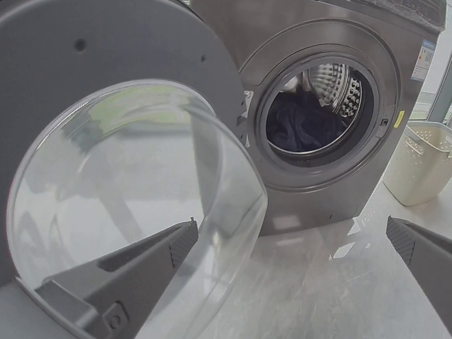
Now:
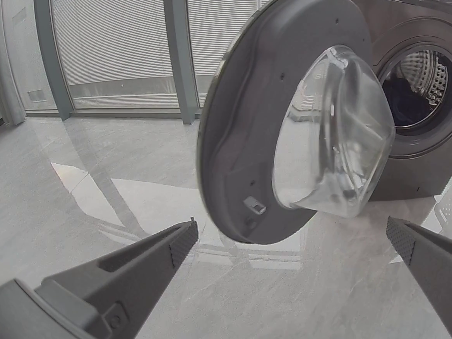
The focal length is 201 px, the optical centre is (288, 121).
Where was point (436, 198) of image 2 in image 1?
[354, 220]
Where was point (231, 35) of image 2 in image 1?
hidden
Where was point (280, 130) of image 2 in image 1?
[18, 266]
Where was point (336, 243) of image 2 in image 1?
[237, 291]
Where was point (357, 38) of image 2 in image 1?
[180, 59]
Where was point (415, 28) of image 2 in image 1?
[315, 34]
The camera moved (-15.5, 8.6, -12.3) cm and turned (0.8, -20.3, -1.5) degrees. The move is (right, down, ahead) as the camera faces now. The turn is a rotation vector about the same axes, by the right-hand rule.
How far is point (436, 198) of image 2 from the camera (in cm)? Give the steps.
In image 1: (354, 220)
Lens distortion: too large to triangulate
Depth by eye: about 74.3 cm
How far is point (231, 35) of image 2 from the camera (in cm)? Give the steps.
In image 1: hidden, so can't triangulate
Depth by eye: about 116.0 cm
